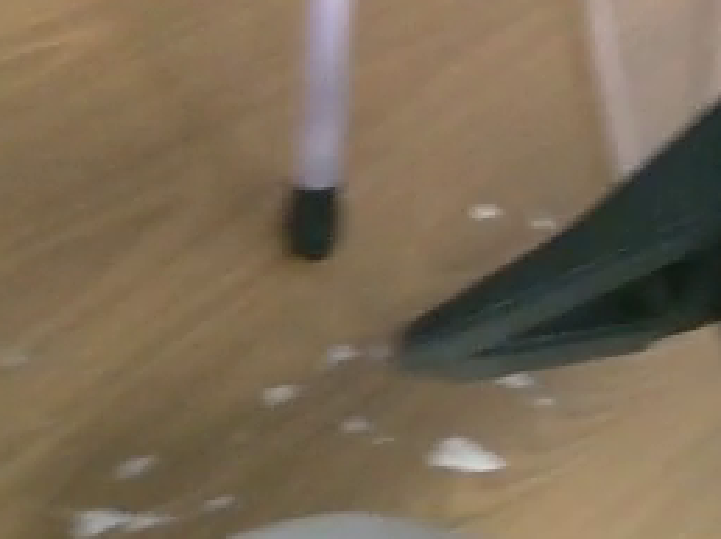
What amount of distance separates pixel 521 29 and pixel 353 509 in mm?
209

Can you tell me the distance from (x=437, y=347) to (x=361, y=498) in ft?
0.564

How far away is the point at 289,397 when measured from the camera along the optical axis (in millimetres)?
352

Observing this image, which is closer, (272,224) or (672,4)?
(272,224)

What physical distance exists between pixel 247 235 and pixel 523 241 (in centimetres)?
10.2

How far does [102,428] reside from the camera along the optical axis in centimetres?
33.1

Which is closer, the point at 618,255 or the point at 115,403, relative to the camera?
the point at 618,255

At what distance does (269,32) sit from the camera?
0.406 metres

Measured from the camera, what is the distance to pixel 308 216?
0.355 m

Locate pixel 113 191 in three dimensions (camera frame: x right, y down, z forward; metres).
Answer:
(-0.082, -0.026, 0.363)

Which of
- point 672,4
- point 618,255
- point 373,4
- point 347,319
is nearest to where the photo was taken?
point 618,255

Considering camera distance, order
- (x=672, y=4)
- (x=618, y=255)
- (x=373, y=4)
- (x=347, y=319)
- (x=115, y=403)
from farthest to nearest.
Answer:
(x=672, y=4) → (x=373, y=4) → (x=347, y=319) → (x=115, y=403) → (x=618, y=255)

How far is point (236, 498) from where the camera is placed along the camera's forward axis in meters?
0.334

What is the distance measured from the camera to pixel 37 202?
354 millimetres

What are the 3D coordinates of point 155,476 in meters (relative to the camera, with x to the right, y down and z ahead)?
(-0.060, 0.060, 0.330)

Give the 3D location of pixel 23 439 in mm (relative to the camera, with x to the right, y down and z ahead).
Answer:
(-97, 49, 324)

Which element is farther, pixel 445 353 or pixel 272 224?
pixel 272 224

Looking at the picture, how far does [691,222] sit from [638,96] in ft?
0.926

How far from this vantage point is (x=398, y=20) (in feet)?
1.396

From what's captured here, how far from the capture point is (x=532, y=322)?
18.5cm

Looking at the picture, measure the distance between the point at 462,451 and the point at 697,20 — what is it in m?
0.232

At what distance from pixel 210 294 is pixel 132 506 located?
0.232 feet

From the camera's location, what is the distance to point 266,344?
35.7cm
